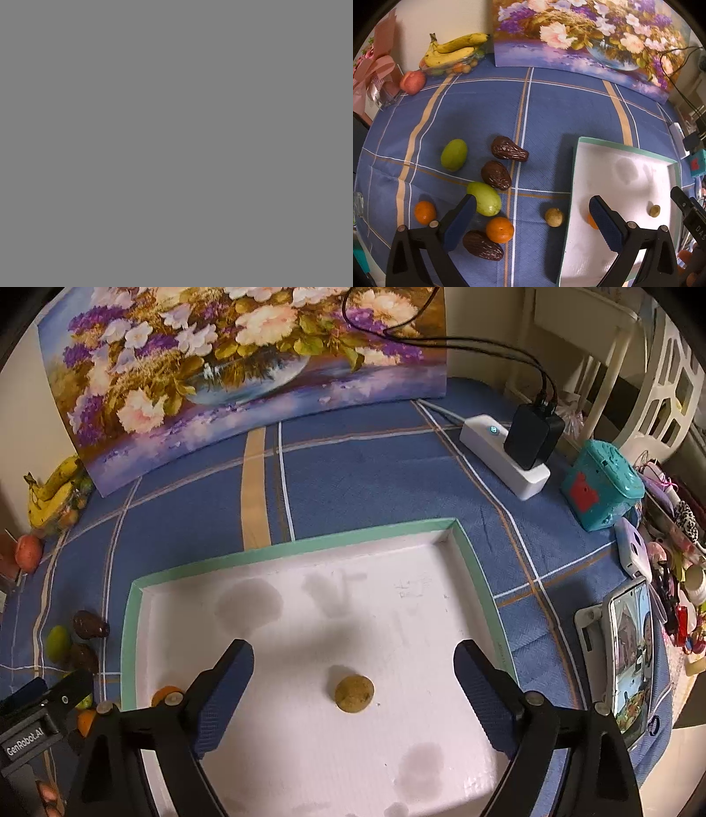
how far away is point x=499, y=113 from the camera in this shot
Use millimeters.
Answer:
I'd say 230 mm.
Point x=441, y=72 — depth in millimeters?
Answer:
Depth: 278 mm.
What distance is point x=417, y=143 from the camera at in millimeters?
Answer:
The depth is 203 mm.
